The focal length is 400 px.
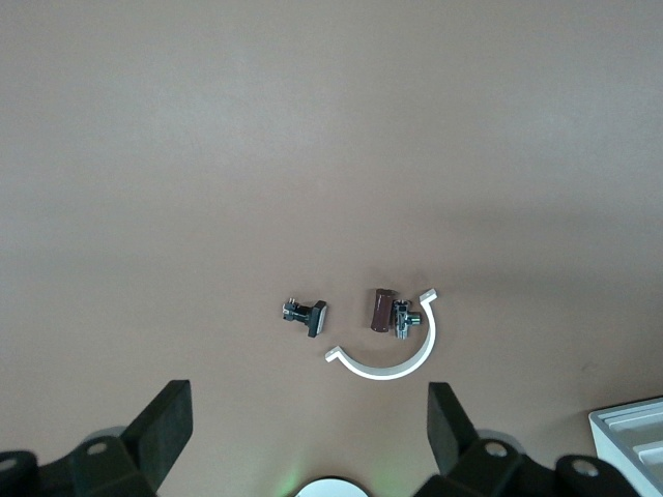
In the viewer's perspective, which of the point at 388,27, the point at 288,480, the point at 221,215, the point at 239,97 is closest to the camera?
the point at 388,27

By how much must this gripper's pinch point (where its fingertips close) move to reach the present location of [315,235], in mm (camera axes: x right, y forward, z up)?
(-19, 443, 88)

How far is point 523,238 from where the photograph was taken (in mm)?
583

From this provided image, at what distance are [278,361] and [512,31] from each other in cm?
59.0

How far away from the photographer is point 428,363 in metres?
0.641

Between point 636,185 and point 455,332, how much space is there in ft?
1.072

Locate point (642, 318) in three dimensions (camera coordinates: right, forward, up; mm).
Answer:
(462, 597, -98)

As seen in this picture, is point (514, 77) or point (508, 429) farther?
point (508, 429)

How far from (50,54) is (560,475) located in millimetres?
749

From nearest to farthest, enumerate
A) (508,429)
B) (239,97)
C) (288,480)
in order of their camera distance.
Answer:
(239,97) → (508,429) → (288,480)

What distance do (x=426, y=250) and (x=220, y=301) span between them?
334 mm

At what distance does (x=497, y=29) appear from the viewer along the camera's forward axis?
52.3cm

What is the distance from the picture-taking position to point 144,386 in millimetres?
693

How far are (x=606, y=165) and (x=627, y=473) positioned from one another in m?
0.427

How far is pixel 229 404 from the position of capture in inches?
27.09

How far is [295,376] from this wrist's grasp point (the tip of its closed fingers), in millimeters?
524

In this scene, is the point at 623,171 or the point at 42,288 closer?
the point at 623,171

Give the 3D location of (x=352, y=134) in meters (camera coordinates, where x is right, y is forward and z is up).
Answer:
(0.025, 0.569, 0.169)

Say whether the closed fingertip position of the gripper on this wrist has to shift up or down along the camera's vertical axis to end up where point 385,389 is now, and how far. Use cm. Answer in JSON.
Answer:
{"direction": "down", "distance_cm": 16.2}

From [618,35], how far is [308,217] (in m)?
0.474

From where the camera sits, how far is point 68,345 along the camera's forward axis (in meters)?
0.685

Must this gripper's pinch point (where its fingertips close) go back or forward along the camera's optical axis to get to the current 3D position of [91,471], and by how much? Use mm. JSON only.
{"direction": "back", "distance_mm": 69}

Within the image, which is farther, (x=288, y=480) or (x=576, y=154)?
(x=288, y=480)

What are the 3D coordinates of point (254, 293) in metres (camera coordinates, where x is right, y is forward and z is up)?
(-0.128, 0.637, -0.064)

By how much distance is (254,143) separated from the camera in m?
0.582

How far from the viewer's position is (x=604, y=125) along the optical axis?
1.771ft

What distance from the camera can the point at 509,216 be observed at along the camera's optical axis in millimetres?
578
